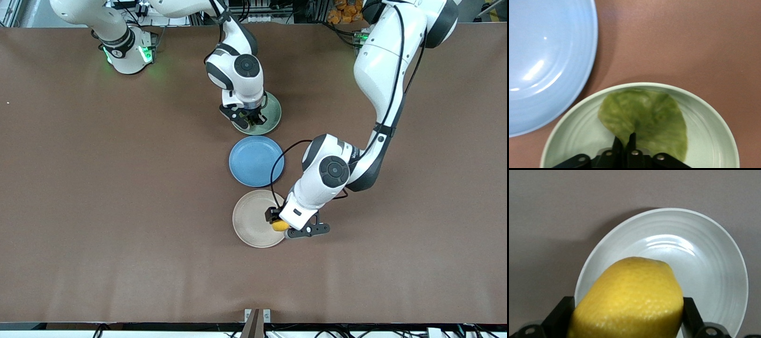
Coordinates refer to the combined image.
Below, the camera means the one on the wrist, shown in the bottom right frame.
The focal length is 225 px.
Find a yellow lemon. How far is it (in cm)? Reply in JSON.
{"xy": [628, 311], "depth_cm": 11.6}
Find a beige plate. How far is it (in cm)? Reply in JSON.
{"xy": [716, 259], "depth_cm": 26.3}
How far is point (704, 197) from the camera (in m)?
0.267
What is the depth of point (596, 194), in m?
0.233
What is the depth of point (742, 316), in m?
0.259
